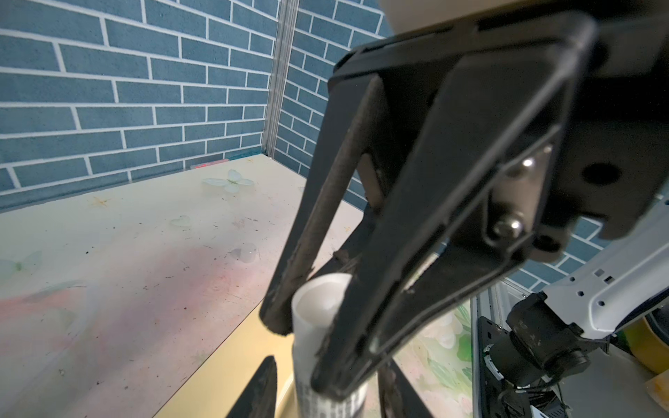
The spot at (x=253, y=178) — depth (centimetres)? 64.0cm.
camera to the spot at (x=299, y=219) longer than camera to the spot at (x=543, y=106)? (yes/no) Yes.
Is the spot at (x=62, y=33) at less than 20cm from the camera? (yes/no) No.
camera to the spot at (x=198, y=372) distance pls
I need it in centimetres. 27.1cm.
Depth-wise, which is further back, the spot at (x=564, y=293) or the spot at (x=240, y=400)? The spot at (x=564, y=293).
